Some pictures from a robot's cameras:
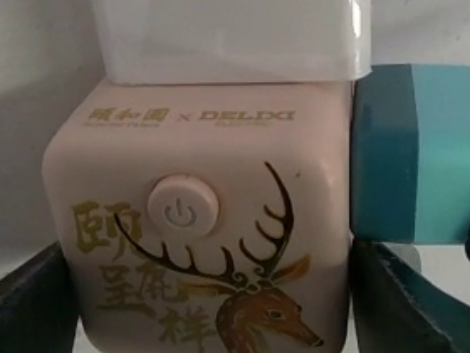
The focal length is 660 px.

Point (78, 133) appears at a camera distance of 121 mm.
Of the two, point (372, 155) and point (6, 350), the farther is point (372, 155).
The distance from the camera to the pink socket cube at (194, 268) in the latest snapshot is 125 mm.
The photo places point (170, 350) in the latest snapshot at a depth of 136 mm.
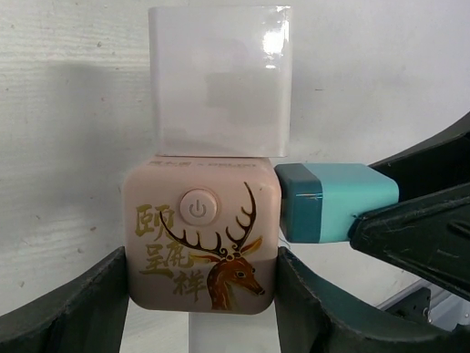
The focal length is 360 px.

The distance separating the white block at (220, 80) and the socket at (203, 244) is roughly 59 mm.
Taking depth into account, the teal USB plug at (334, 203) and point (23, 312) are 107 mm apart.
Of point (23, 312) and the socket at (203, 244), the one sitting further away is the socket at (203, 244).
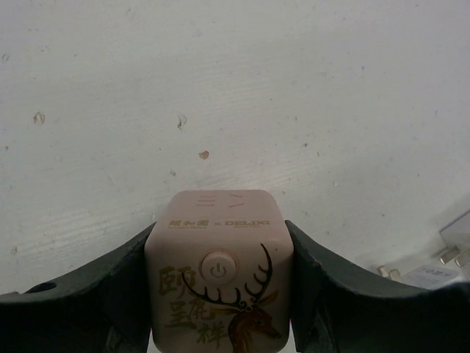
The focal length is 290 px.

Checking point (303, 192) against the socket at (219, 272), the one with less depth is the socket at (219, 272).
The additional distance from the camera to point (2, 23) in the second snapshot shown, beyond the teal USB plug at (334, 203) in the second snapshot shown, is 40 mm.
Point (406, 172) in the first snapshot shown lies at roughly 122 mm from the camera.
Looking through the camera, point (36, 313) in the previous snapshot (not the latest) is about 80 mm away.
